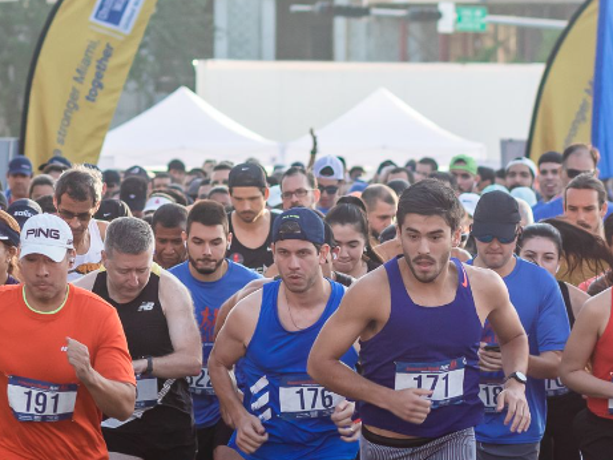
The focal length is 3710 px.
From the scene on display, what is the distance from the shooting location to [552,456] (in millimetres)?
18551

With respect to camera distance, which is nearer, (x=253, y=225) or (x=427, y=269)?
(x=427, y=269)

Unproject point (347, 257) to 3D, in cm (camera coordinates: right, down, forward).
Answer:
(23, 15, 2063)

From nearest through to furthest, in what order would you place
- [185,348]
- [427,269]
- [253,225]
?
1. [427,269]
2. [185,348]
3. [253,225]

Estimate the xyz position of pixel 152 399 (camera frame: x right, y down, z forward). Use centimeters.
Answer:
(-71, 78, 1717)

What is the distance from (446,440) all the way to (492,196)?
11.6 feet

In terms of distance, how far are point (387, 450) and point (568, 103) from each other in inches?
1102

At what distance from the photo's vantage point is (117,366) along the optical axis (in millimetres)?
14223

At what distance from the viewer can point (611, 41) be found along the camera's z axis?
3638cm

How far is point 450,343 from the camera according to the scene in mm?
14157

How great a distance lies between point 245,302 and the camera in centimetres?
1562

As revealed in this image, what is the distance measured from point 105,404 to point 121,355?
0.36 meters

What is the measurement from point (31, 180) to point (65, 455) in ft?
52.4

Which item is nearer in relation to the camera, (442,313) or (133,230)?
(442,313)

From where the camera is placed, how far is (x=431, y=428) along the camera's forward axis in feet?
46.9

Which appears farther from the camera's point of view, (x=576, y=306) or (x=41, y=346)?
(x=576, y=306)

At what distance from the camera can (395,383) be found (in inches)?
562

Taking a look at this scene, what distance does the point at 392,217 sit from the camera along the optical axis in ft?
81.9

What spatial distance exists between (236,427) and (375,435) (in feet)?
2.62

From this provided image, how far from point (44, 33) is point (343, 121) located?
33225 millimetres

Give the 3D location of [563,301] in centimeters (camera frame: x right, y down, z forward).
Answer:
(120, 33, 1743)

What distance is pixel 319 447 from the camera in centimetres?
1514

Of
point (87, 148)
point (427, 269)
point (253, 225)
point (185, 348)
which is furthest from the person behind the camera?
point (87, 148)
